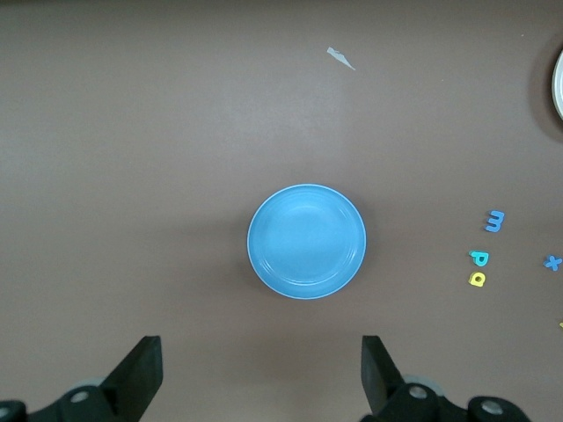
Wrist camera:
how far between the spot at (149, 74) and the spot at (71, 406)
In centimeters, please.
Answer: 54.5 centimeters
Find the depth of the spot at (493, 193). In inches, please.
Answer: 22.9 inches
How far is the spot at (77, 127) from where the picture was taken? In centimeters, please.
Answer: 55.1 centimeters
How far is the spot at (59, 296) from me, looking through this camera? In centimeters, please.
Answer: 59.8 centimeters
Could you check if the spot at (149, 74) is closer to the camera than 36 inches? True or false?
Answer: true
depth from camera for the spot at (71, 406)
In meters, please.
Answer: 0.099 meters
